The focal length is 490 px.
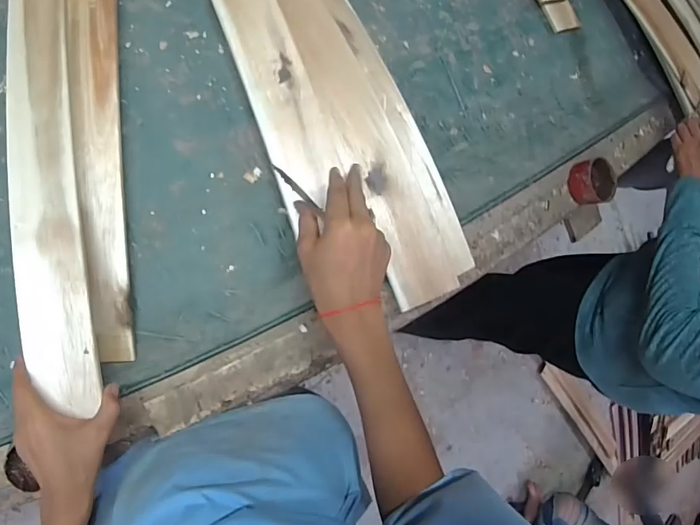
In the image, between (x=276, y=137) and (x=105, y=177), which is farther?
(x=276, y=137)

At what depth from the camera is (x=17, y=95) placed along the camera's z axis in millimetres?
402

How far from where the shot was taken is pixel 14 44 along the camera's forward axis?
1.336ft

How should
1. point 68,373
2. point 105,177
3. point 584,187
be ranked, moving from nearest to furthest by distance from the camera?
point 68,373, point 105,177, point 584,187

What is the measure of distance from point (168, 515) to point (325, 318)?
0.720ft

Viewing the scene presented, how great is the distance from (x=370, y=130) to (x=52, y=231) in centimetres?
34.3

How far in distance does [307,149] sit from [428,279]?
0.618ft

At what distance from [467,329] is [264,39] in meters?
0.790

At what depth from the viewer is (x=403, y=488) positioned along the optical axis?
16.34 inches

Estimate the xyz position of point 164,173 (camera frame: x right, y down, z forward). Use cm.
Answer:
(-20.3, -10.0, 51.2)

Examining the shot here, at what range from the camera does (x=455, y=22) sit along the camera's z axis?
0.644 metres

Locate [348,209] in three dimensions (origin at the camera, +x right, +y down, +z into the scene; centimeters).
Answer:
(-0.1, -4.6, 43.3)

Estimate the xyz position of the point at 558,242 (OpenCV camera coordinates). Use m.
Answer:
(0.795, -0.070, 1.739)

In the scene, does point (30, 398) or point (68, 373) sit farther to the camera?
point (68, 373)

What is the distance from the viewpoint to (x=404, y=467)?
1.363 ft

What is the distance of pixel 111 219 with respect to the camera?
460 millimetres

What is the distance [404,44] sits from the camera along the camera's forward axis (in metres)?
0.613

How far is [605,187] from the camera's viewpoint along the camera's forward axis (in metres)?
0.685

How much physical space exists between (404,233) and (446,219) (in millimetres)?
62

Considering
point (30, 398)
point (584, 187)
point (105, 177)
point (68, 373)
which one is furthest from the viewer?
point (584, 187)

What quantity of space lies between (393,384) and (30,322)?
33.3cm

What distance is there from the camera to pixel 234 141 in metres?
0.536
